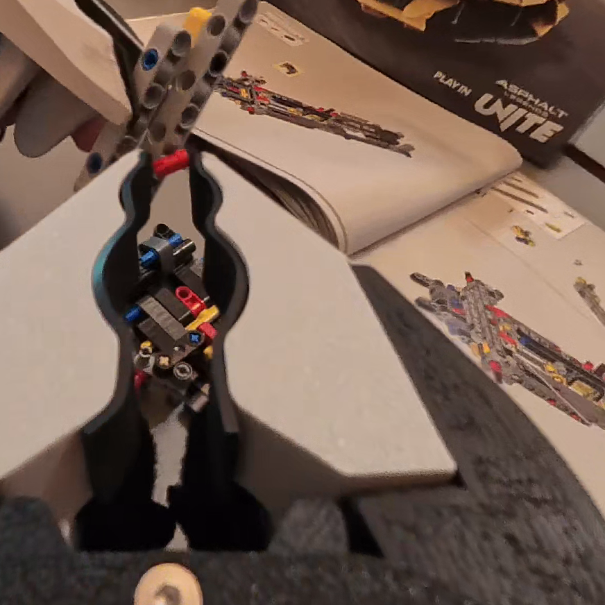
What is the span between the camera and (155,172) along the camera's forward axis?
0.470 ft

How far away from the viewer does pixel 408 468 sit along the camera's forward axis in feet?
0.237

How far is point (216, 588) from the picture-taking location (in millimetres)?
55

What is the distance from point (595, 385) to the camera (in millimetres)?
314

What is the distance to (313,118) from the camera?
1.241 feet

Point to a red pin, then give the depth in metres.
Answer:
[170,164], 0.144 metres

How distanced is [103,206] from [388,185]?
0.244m

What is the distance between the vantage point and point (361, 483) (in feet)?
0.230

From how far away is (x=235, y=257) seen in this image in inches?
3.83

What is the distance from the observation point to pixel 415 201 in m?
0.333

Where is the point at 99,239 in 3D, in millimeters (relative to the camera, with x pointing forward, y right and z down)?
(95, -37, -12)

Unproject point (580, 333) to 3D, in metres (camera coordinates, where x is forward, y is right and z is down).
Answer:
(0.333, 0.136, 0.010)
